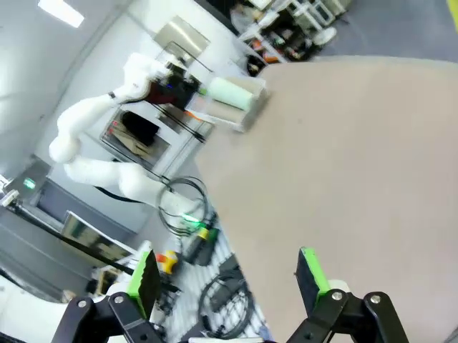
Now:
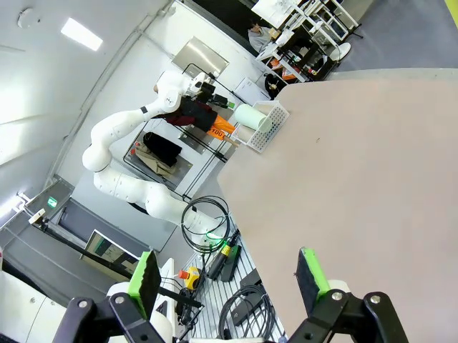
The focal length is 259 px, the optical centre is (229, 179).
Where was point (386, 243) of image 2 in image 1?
[373, 233]
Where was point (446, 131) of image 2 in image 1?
[438, 121]
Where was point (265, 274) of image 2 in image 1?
[244, 261]
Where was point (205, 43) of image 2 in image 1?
[187, 22]
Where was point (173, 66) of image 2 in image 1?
[153, 44]
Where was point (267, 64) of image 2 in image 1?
[249, 45]
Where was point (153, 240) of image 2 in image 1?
[130, 221]
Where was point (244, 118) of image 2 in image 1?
[224, 98]
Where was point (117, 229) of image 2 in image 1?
[94, 209]
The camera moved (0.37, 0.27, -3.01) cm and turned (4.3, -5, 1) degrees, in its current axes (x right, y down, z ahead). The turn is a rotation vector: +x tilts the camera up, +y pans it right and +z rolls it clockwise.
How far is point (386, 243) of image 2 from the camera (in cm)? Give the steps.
In image 1: (373, 233)
Lens distortion: too large to triangulate
Depth by eye ≈ 35.5 cm
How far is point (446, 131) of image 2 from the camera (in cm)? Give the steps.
In image 1: (438, 121)
Lens distortion: too large to triangulate
Depth by eye ≈ 33.9 cm
